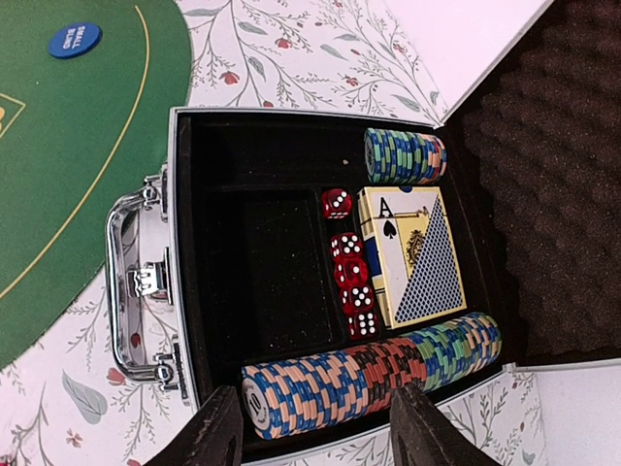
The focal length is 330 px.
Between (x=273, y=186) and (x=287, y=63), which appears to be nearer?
(x=273, y=186)

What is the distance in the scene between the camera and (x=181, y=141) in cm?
17.2

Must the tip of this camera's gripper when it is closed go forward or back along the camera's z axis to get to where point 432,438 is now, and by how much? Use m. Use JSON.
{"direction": "back", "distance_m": 0.032}

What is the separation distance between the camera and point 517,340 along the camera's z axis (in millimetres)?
192

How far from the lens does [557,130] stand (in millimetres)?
152

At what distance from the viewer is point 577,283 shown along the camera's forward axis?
151 millimetres

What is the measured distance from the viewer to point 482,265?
21.0 cm

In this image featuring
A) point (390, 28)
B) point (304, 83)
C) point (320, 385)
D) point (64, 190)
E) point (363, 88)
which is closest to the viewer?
point (320, 385)

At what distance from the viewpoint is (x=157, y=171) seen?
19.4 cm

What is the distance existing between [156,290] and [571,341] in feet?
0.79

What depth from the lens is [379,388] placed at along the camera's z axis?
151 millimetres

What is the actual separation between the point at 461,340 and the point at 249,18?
32.7cm

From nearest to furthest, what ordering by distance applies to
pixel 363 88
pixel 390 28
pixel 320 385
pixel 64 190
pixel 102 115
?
pixel 320 385, pixel 64 190, pixel 102 115, pixel 363 88, pixel 390 28

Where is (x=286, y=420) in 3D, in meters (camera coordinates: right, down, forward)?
(-0.012, 0.086, 0.134)

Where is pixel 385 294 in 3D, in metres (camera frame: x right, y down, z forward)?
(0.044, 0.038, 0.192)

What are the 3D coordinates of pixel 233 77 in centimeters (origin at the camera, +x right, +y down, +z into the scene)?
(-6.4, -12.4, 24.2)

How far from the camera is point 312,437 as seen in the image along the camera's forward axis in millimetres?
144

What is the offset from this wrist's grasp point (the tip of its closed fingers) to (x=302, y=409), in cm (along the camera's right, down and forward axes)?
(-0.6, 2.9, 4.4)

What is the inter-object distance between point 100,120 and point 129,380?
6.74 inches

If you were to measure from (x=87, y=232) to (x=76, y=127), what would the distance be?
81 millimetres

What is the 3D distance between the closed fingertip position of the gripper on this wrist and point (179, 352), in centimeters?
8.0

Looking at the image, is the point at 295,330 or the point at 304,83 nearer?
the point at 295,330

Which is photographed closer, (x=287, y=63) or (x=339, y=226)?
(x=339, y=226)

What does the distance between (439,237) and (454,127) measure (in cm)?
9.7

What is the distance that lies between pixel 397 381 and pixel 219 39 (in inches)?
11.62

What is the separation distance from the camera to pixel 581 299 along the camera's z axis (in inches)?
5.80

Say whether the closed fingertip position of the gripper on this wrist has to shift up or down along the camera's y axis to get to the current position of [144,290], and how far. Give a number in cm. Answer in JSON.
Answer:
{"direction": "up", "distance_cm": 2.2}
